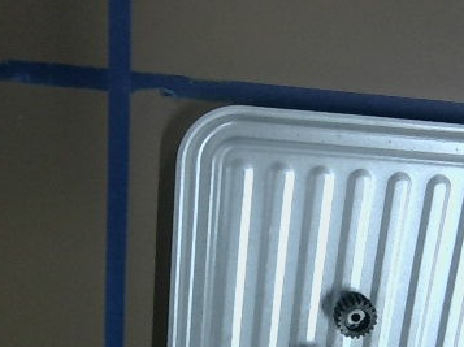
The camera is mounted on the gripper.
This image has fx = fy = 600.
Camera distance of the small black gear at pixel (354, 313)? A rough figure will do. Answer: The small black gear at pixel (354, 313) sits about 31 centimetres away.
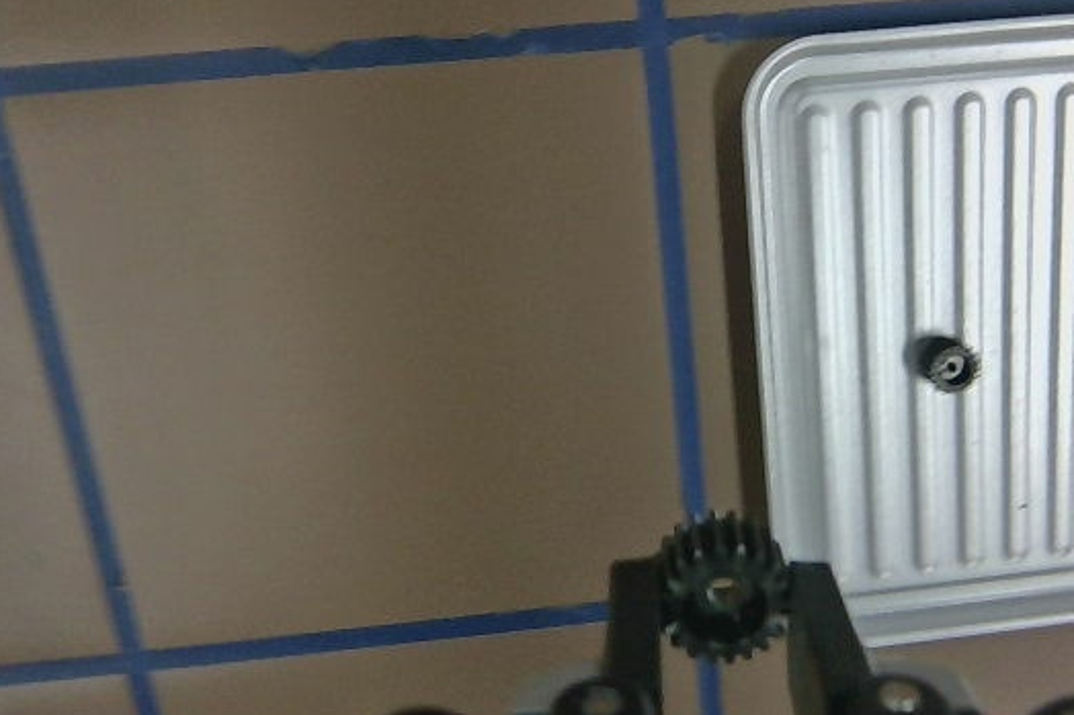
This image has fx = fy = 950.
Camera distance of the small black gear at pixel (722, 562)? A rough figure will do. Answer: The small black gear at pixel (722, 562) sits about 15 centimetres away.
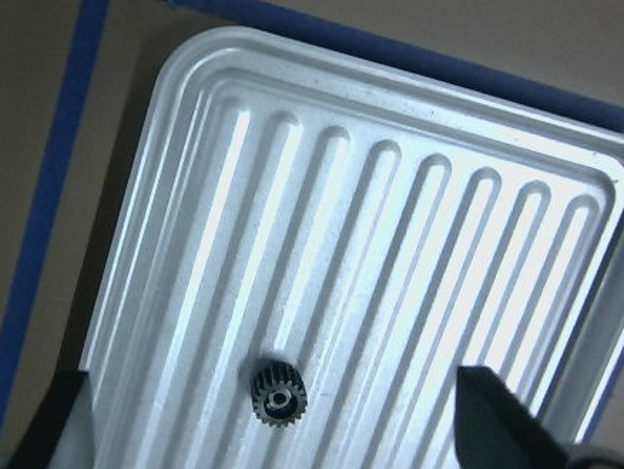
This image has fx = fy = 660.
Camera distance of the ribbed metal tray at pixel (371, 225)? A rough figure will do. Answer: The ribbed metal tray at pixel (371, 225) sits about 25 centimetres away.
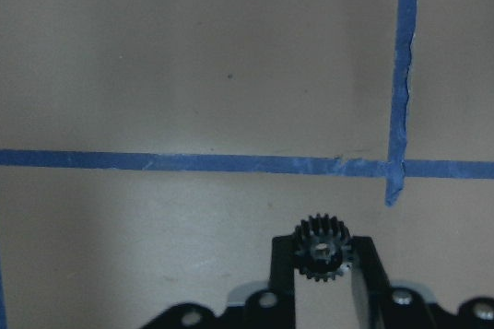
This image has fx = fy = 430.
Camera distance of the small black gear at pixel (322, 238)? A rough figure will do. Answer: The small black gear at pixel (322, 238) sits about 15 centimetres away.
